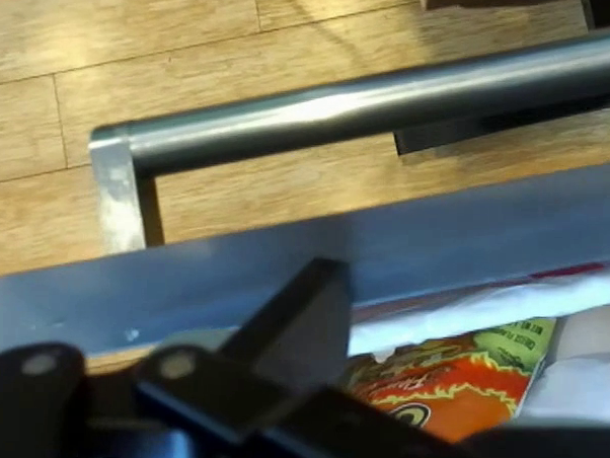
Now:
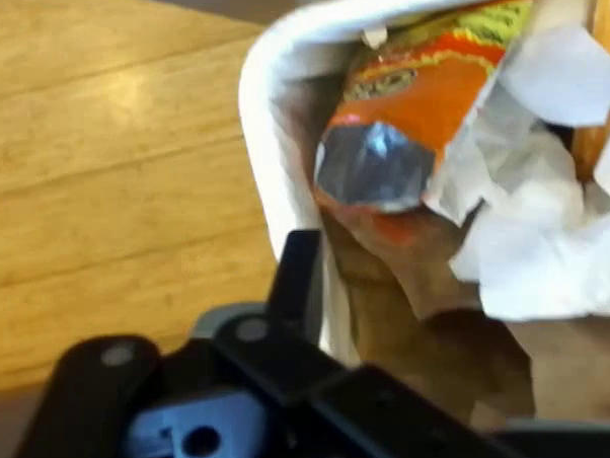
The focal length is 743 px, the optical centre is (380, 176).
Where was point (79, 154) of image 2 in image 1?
hidden
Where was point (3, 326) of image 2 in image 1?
out of view
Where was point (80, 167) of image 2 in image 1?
hidden
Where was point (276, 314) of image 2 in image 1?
on the gripper
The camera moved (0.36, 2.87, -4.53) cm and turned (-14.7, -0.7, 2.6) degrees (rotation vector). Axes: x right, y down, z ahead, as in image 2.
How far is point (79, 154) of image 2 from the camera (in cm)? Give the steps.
In image 1: hidden, so can't triangulate
Estimated depth ≈ 107.4 cm
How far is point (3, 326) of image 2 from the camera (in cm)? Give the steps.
In image 1: out of view, so can't triangulate
Estimated depth ≈ 112.0 cm
